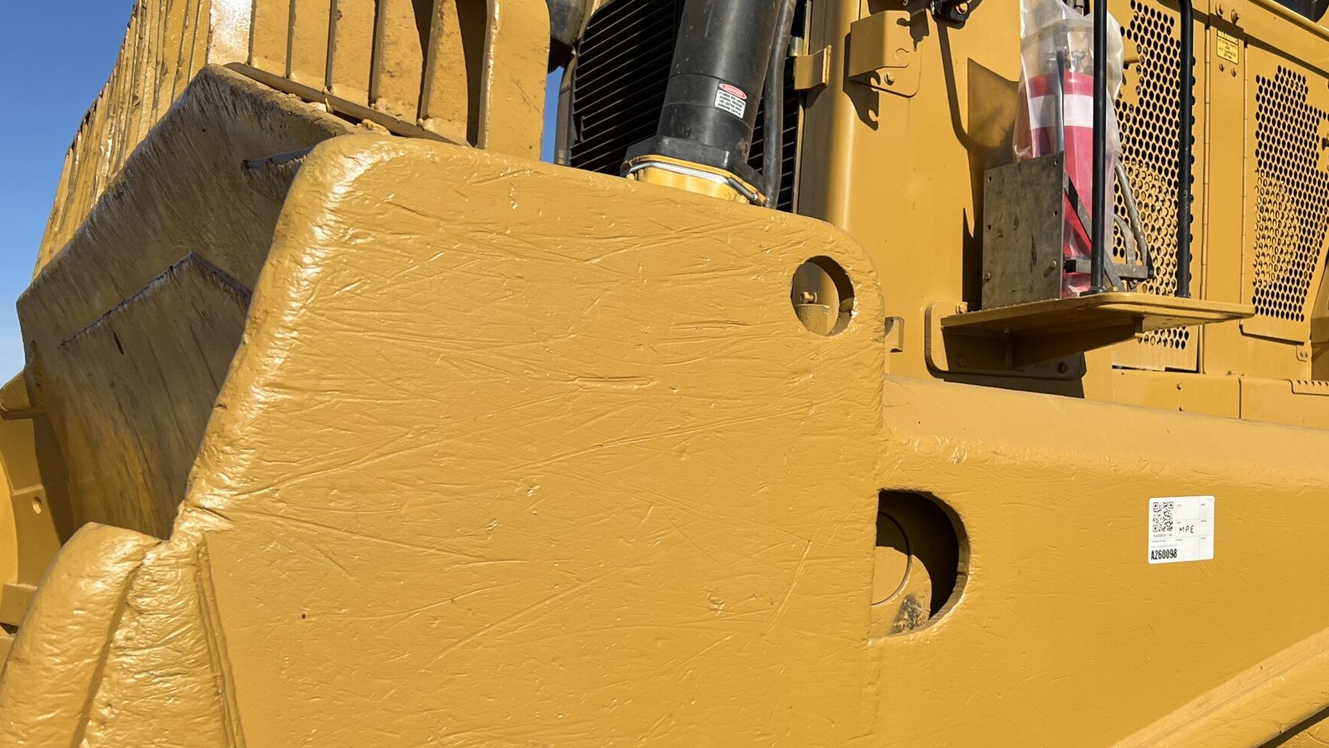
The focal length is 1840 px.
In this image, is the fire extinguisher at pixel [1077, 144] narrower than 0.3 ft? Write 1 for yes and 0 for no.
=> 0
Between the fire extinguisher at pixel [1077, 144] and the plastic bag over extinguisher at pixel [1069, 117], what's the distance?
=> around 0.2 ft
